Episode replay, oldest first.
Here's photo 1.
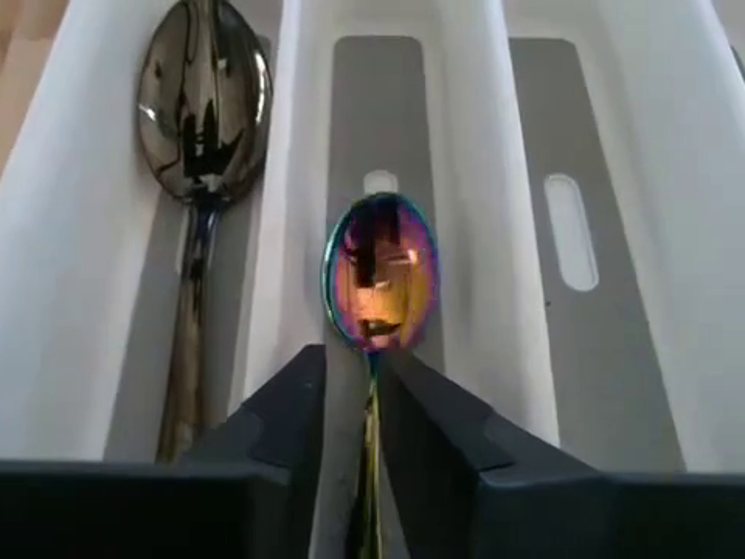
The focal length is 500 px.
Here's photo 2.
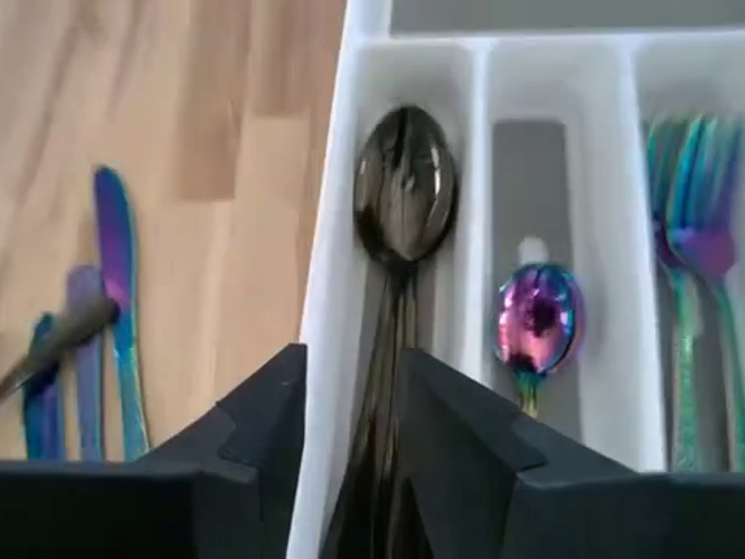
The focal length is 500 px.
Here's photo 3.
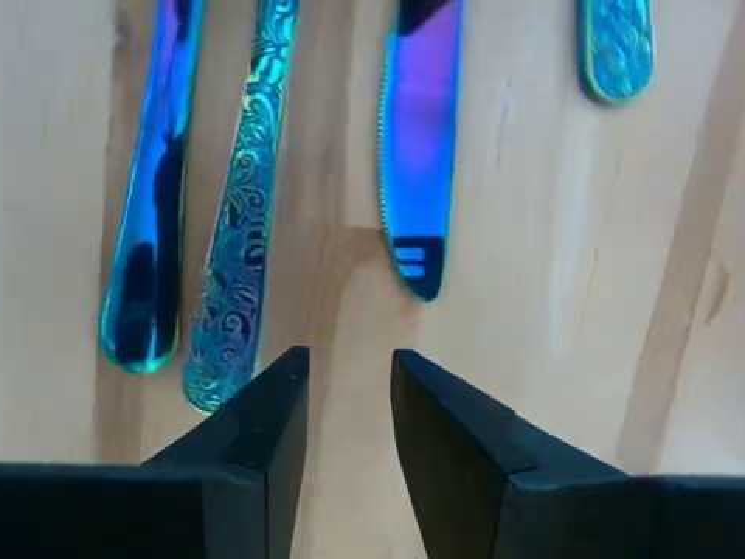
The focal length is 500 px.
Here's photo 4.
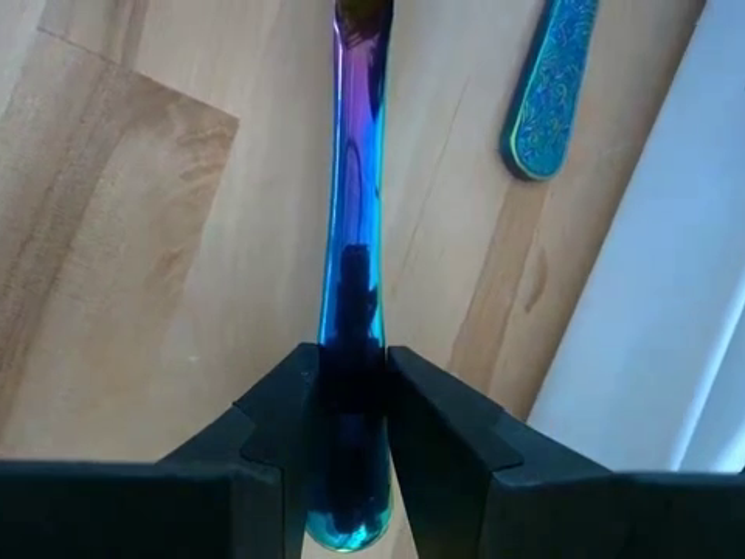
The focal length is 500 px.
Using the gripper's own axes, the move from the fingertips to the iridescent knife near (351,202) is 0.1 centimetres left, 3.6 centimetres up and 0.8 centimetres forward.
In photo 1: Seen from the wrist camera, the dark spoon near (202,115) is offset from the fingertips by 4.1 centimetres left.
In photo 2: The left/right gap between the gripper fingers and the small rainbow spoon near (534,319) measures 8.0 centimetres right.
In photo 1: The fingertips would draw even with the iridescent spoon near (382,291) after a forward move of 3.0 centimetres.
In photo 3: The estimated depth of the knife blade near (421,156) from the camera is 13.3 centimetres.
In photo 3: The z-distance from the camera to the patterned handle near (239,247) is 12.6 centimetres.
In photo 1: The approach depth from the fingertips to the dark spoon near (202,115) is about 6.1 centimetres.
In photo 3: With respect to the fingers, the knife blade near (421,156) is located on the right.
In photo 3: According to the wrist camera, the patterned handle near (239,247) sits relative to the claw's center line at 2.1 centimetres up.
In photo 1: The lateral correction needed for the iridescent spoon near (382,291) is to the right.
